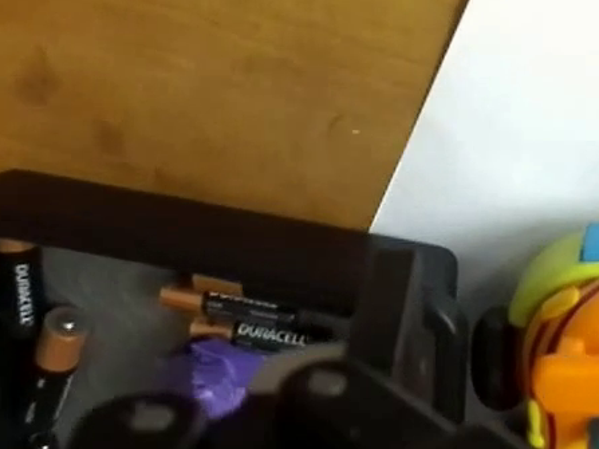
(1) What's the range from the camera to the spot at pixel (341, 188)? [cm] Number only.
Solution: 29.0
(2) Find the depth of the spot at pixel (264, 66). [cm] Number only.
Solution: 28.2
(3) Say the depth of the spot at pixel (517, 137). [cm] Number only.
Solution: 26.0
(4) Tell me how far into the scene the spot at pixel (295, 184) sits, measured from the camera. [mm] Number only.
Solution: 296
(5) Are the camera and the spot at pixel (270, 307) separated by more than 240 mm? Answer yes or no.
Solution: yes
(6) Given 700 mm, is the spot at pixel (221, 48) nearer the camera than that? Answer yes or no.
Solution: yes
